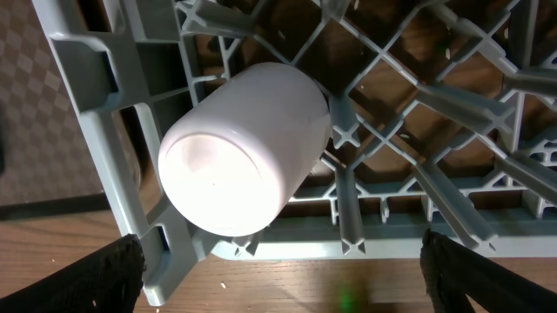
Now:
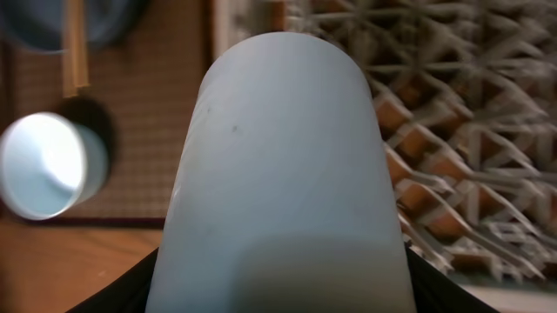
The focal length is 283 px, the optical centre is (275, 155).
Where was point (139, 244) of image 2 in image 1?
[82, 226]
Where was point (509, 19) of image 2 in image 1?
out of view
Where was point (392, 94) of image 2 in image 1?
out of view
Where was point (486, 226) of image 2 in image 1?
[534, 150]
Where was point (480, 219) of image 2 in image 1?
[527, 141]
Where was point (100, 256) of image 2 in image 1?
[45, 244]
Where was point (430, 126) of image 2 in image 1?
out of view
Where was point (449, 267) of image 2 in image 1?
[473, 206]
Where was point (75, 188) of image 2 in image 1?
out of view
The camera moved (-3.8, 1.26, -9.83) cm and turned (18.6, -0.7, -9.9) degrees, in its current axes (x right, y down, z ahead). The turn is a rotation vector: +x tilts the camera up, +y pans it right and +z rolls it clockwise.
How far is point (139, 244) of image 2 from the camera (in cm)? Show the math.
Match in image 1: (82, 226)
Lens distortion: small
Without the rotation = (82, 226) rotated by (-18.6, 0.7, 9.9) degrees = (44, 294)
Parallax in x = 44 − 139 = -95 px
Pixels from centre = 44 − 275 = -231 px
Depth = (focal length × move right − pixels from centre × move ahead) / parallax = (283 × (-3.8) − (-231) × (-9.83)) / (-95) = (-1075.4 − 2270.73) / (-95) = -3346.13 / (-95) = 35.2 cm
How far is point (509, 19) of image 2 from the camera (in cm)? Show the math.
Match in image 1: out of view, so can't triangulate
Depth ≈ 24.7 cm
